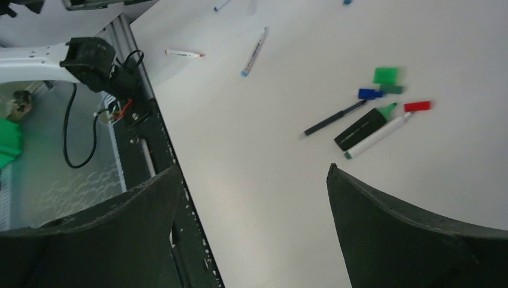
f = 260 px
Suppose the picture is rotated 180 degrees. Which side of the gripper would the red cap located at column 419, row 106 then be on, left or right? left
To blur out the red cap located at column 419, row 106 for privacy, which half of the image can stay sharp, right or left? left
